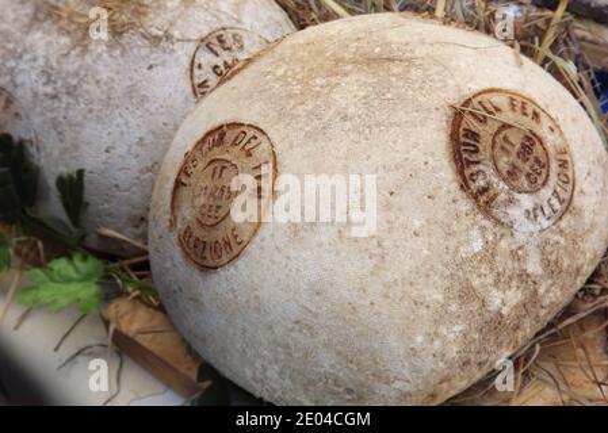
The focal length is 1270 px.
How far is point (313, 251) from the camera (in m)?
0.621
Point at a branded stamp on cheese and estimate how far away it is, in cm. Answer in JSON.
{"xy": [220, 192], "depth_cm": 64.9}
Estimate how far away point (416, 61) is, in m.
0.653
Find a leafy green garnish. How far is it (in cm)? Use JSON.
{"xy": [65, 284], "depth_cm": 73.8}
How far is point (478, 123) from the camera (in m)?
0.635
